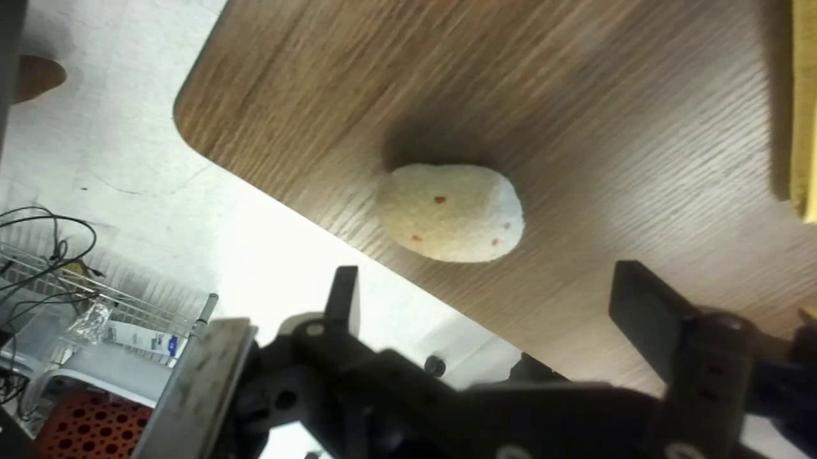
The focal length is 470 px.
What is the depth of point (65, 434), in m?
1.042
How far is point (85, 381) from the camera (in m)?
1.105
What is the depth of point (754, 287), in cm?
22.7
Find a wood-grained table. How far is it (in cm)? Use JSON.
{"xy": [607, 96], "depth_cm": 17.3}
